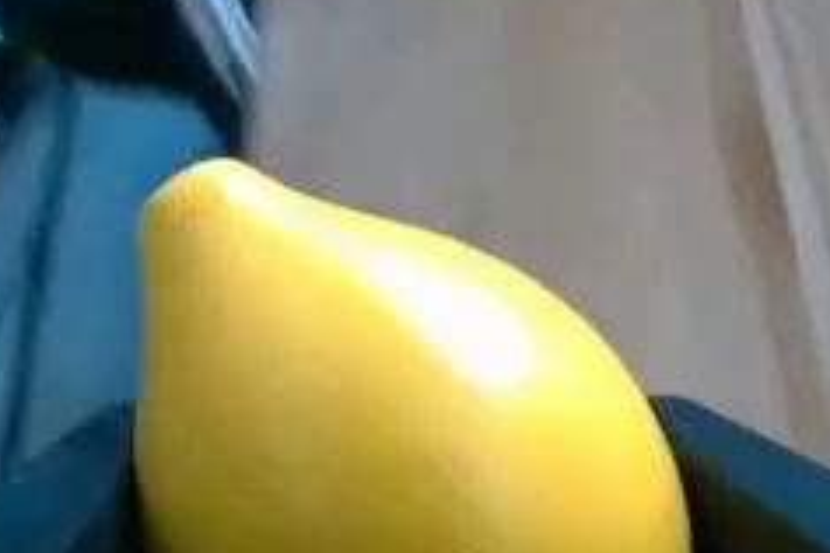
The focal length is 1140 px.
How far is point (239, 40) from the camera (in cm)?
55.3
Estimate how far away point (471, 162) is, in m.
0.415
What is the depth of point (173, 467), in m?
0.087
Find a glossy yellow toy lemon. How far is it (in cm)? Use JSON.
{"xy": [404, 460], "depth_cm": 8.0}
